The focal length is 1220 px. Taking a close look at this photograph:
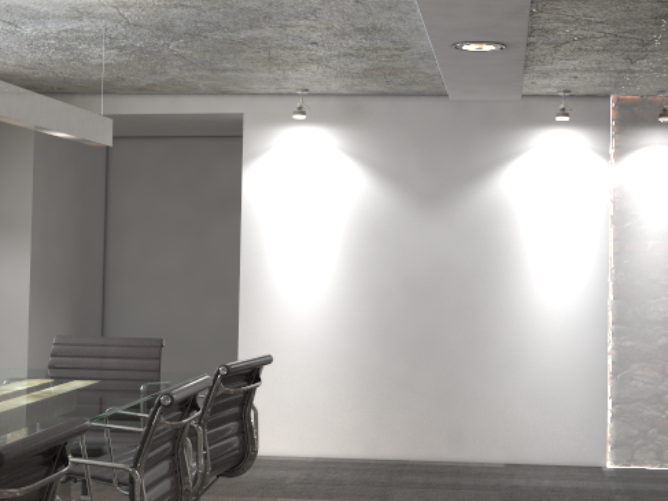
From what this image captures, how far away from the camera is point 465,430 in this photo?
711 cm

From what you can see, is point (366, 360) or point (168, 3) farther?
point (366, 360)

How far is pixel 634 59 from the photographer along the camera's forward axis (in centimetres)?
570

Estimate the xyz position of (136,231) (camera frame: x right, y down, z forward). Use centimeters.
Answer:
(-141, -14, 881)

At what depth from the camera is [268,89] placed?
7.11m

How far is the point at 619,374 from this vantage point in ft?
20.7

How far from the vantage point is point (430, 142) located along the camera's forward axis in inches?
282

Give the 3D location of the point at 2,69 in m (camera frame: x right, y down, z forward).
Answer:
(-1.76, -0.96, 6.53)

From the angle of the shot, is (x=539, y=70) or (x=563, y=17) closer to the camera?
(x=563, y=17)

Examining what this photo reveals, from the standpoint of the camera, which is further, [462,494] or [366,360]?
[366,360]

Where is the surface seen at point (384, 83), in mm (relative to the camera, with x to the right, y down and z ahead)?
(282, -927, 6700)

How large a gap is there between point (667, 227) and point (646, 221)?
0.67 meters

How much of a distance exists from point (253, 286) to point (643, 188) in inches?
110

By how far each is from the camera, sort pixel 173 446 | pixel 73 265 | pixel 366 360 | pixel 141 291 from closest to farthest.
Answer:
1. pixel 173 446
2. pixel 366 360
3. pixel 73 265
4. pixel 141 291

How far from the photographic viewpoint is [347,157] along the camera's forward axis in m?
7.22

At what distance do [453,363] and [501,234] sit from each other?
0.81m

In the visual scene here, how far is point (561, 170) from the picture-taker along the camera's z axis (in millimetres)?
7040

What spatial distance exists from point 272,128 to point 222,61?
1.25m

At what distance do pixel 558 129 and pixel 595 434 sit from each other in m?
1.78

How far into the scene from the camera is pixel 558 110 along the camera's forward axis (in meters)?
7.05

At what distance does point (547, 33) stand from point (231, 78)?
2183 mm

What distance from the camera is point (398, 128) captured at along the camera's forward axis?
718 cm

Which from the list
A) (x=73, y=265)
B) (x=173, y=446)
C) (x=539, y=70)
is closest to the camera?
(x=173, y=446)
